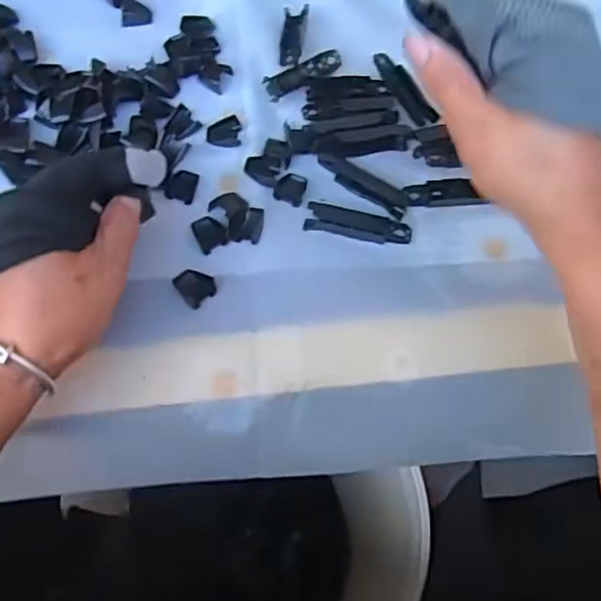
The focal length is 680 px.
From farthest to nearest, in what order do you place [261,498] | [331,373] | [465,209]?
[261,498]
[465,209]
[331,373]

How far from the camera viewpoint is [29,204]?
32.1 centimetres

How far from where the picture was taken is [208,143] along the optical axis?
436 millimetres

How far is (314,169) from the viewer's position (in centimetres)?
43.6

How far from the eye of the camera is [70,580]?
0.402 m

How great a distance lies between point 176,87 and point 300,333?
192 millimetres

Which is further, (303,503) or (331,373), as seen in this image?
(303,503)

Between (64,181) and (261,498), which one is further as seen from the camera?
(261,498)

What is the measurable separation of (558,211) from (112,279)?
20.8 cm

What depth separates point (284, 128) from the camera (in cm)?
44.5

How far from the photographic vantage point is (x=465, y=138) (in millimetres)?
306

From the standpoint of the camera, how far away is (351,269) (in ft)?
1.341

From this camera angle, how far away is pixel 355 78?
460 mm

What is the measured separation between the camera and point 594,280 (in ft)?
0.985

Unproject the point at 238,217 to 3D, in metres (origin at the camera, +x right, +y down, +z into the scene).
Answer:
(-0.038, -0.052, 0.415)

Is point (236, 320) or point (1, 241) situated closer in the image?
point (1, 241)

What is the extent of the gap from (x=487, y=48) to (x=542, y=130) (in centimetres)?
4.3

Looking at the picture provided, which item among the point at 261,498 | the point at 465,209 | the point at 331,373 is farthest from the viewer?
the point at 261,498

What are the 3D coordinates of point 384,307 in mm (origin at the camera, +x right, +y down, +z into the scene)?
(49, 3, 401)

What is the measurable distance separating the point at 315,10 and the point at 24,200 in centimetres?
27.3

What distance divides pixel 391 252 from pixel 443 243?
33mm

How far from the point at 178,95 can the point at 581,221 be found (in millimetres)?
273

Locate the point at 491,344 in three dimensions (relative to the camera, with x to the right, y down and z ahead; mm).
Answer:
(107, 24, 391)
